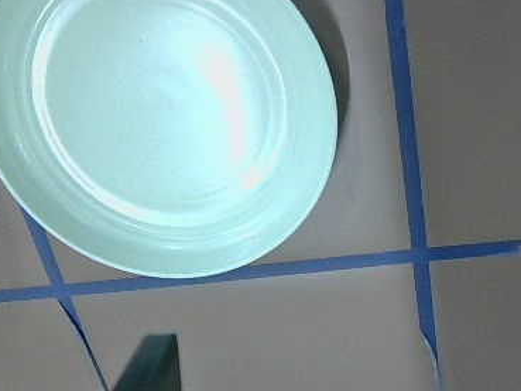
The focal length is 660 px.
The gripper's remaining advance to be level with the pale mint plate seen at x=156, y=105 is 0.219 meters.
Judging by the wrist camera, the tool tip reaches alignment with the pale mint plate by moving up.
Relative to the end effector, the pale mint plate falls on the left.
